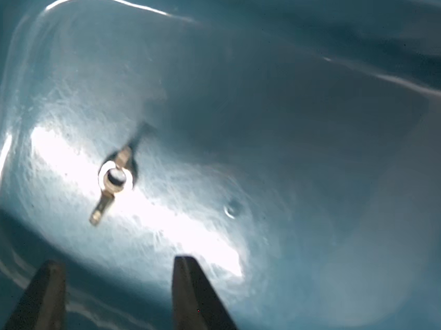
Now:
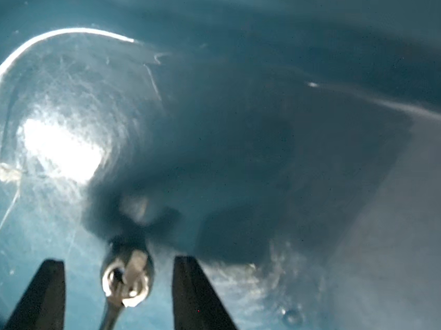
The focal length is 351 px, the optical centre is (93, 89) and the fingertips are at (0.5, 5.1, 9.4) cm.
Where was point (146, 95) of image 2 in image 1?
[137, 44]
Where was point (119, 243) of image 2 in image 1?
[114, 151]
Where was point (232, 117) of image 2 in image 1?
[194, 60]
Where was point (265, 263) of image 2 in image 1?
[213, 164]
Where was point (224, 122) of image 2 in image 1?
[189, 63]
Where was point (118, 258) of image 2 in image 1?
[112, 161]
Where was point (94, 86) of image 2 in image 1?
[101, 37]
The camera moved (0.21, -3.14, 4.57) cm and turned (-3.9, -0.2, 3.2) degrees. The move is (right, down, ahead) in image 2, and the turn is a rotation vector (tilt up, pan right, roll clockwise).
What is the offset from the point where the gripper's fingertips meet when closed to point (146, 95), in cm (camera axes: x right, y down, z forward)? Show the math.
Match in image 1: (137, 44)
Lens distortion: small
Without the rotation = (137, 44) rotated by (3.9, 0.2, -3.2) degrees = (135, 17)
Shift in y = 17 - 95 = -78 px
Pixels from centre = 17 - 89 = -72 px
Depth = (focal length * move down - pixels from centre * move ahead) / shift = (351 * (-3.14) - (-72) * 4.57) / (-78) = (-1102.14 - (-329.04)) / (-78) = -773.1 / (-78) = 9.9 cm
Right of the camera = (x - centre x) * depth / focal length = (146 - 93) * 9.9 / 351 = 1.5 cm
Down from the camera = (y - centre y) * depth / focal length = (95 - 89) * 9.9 / 351 = 0.2 cm
Offset = (right, down, depth) - fingertips = (1.5, 0.2, 9.9) - (0.5, 5.1, 9.4) = (1.0, -4.9, 0.5) cm
Between the fingers? no
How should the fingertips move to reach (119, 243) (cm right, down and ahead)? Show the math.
Match in image 1: (114, 151)
Lens distortion: small
Without the rotation = (114, 151) rotated by (3.9, 0.2, -3.2) degrees = (118, 125)
Shift in y = 125 - 243 = -118 px
Pixels from centre = 125 - 89 = 36 px
Depth = (focal length * move down - pixels from centre * move ahead) / shift = (351 * (-3.14) - 36 * 4.57) / (-118) = (-1102.14 - 164.52) / (-118) = -1266.66 / (-118) = 10.7 cm
Right of the camera ~ 0.8 cm
Down from the camera ~ 4.4 cm
Offset = (right, down, depth) - fingertips = (0.8, 4.4, 10.7) - (0.5, 5.1, 9.4) = (0.3, -0.7, 1.3) cm
Between the fingers? maybe
